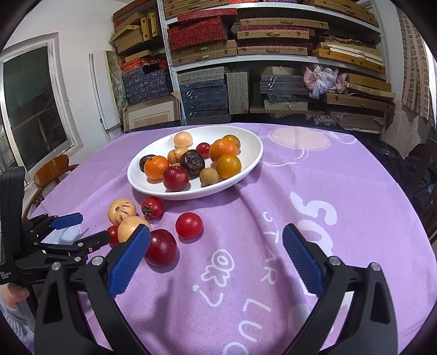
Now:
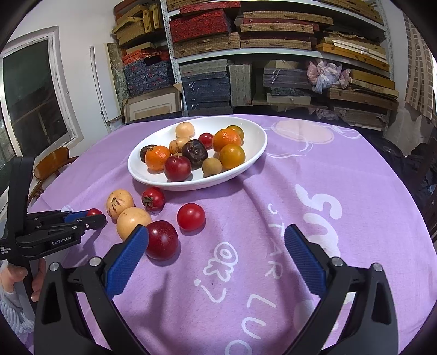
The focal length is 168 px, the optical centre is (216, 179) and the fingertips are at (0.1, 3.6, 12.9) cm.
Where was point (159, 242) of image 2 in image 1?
[158, 249]
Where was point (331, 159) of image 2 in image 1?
[327, 166]
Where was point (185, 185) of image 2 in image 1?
[183, 194]
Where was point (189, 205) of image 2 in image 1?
[188, 214]
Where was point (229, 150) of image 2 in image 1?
[225, 160]
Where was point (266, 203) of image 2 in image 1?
[261, 212]
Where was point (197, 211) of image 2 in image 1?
[195, 220]
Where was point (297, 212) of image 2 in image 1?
[291, 220]
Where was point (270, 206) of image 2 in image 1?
[265, 214]
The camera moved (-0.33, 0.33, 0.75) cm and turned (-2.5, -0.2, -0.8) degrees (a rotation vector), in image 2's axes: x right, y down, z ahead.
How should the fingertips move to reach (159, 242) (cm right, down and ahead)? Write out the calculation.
Same point in image 1: (158, 249)
Lens distortion: too large to triangulate
Estimated depth ≈ 14.4 cm
Right of the camera ≈ -5.4 cm
Down from the camera ≈ 5.9 cm
From the fingertips = (right, down, depth) - fingertips = (-5.4, 5.9, 14.4) - (0.1, 3.6, 12.9) = (-5.5, 2.3, 1.5) cm
Between the fingers? no
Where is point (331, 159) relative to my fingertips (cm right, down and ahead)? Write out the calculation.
Same point in image 1: (327, 166)
Lens distortion: too large to triangulate
Estimated depth ≈ 25.9 cm
Right of the camera ≈ 21.7 cm
Down from the camera ≈ -3.8 cm
From the fingertips = (right, down, depth) - fingertips = (21.7, -3.8, 25.9) - (0.1, 3.6, 12.9) = (21.6, -7.4, 13.0) cm
Between the fingers? no
